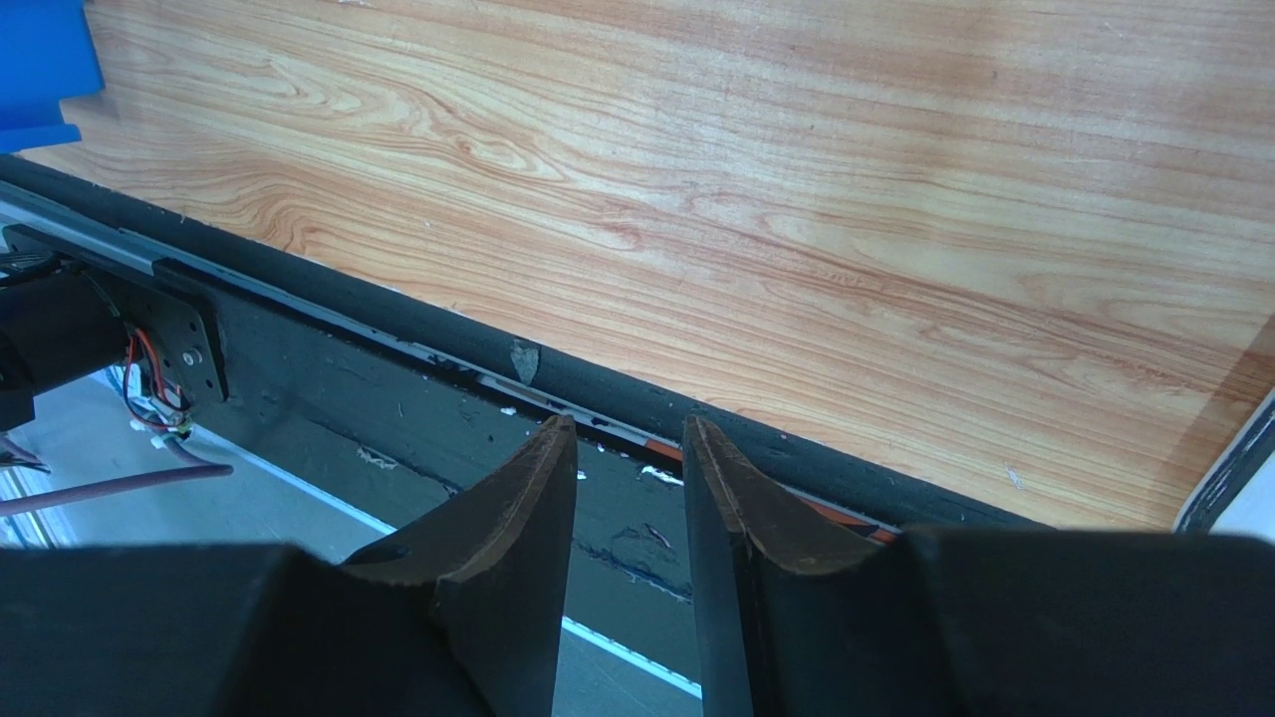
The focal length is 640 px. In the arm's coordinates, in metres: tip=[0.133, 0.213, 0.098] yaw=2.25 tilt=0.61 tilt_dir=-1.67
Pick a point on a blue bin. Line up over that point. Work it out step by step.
Blue bin: pixel (51, 71)
Where the gripper would land: (743, 302)
Gap right in the picture ≈ -0.337 m
Gap up in the picture ≈ 0.071 m
Picture right, in the arm's axes = (cos(yaw), sin(yaw)) = (cos(2.25), sin(2.25)) = (-0.628, 0.778)
Picture up, in the arm's axes = (-sin(yaw), cos(yaw)) = (-0.778, -0.628)
Move = gap right × picture right + gap up × picture up = -0.337 × (-0.628, 0.778) + 0.071 × (-0.778, -0.628) = (0.156, -0.307) m
Goal = tip + move = (0.133, 0.213) + (0.156, -0.307) = (0.289, -0.094) m
Length of the move = √(0.156² + (-0.307)²) = 0.344 m
Lined up to begin with (within 0.02 m)? 0.344 ≥ 0.02, so no
